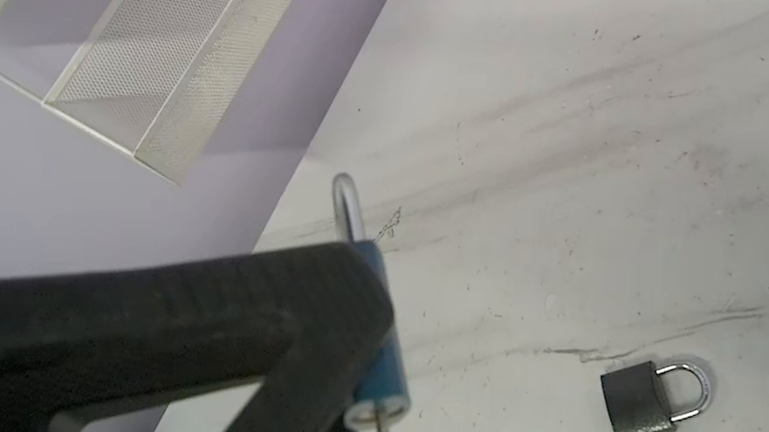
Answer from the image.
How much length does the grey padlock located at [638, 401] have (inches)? Best guess, 2.0 in.
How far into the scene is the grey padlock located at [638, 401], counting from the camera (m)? Somewhere near 0.293 m.
